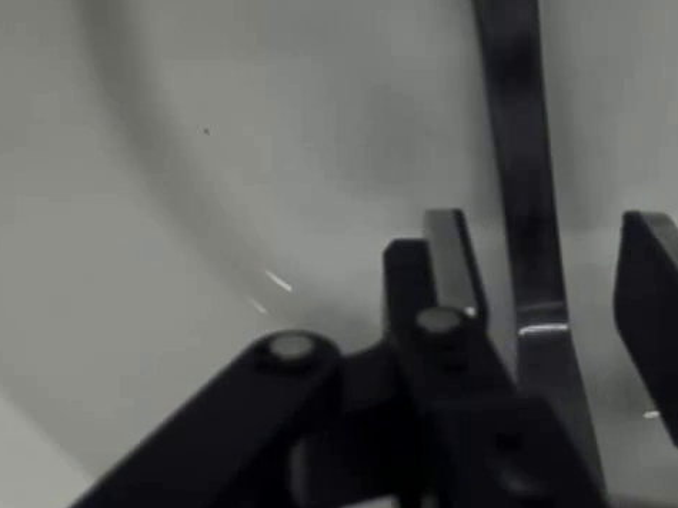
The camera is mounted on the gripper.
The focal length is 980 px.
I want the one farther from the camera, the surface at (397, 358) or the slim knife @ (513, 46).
slim knife @ (513, 46)
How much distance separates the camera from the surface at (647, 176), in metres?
0.180
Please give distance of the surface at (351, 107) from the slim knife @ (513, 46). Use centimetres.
3.1
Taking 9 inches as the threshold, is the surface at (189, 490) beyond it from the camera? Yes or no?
no
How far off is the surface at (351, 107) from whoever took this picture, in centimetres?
17.7
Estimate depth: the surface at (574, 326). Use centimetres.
19.0
